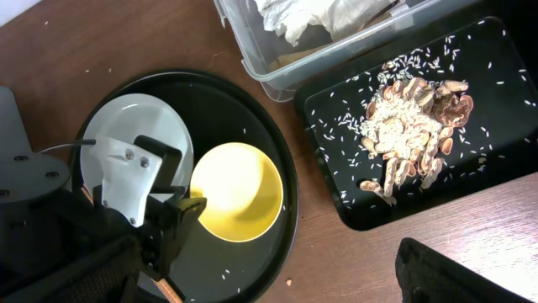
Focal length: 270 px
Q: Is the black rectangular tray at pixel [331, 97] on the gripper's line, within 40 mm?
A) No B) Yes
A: A)
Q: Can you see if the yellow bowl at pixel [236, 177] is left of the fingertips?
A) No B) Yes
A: B)
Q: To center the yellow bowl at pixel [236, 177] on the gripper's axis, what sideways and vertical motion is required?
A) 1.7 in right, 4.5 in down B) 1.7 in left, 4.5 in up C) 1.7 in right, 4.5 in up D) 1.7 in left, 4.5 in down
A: D)
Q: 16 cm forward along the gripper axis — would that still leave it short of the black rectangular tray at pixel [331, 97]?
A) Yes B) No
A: A)
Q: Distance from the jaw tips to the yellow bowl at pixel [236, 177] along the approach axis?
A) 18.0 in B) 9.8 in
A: B)
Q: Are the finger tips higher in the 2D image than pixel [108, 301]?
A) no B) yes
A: B)
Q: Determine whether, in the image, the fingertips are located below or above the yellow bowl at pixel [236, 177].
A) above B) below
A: B)
